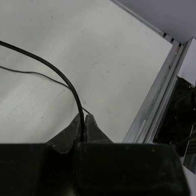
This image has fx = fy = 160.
Give the depth of the spot at column 178, row 151 relative to the camera.
(A) 7 inches
(B) 44 inches
(C) 24 inches
(D) 13 inches
(D) 13 inches
Give the depth of the spot at column 24, row 78 relative to the camera.
(A) 12 inches
(B) 6 inches
(A) 12 inches
Give the depth of the spot at column 32, row 80 relative to the camera.
(A) 8 inches
(B) 5 inches
(C) 19 inches
(D) 12 inches
(D) 12 inches
Give the depth of the spot at column 168, row 67 relative to the camera.
(A) 56 inches
(B) 10 inches
(C) 18 inches
(D) 32 inches
(C) 18 inches
